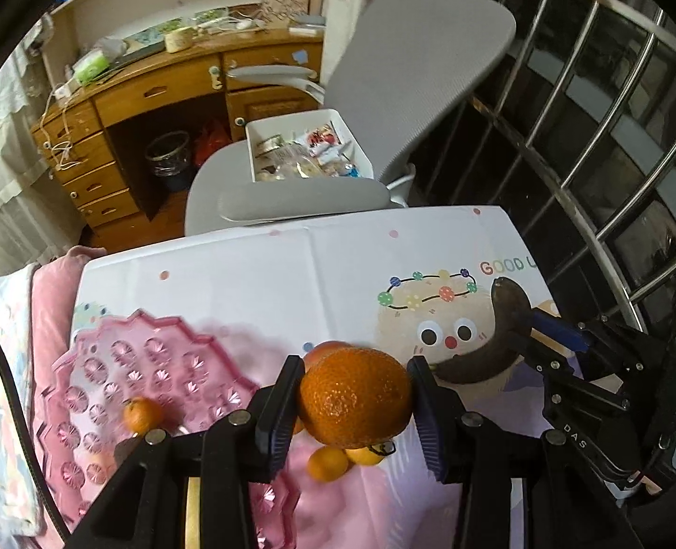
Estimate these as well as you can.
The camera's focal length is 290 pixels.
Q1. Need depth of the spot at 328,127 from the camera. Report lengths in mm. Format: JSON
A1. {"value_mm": 694}

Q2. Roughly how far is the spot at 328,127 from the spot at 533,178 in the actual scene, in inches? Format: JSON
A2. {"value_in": 20.1}

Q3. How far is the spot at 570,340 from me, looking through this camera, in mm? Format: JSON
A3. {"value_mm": 166}

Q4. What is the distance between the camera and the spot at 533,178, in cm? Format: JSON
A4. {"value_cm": 45.4}

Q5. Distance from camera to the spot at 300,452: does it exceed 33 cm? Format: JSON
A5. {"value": false}

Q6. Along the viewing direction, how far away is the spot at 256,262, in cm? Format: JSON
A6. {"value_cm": 32.9}

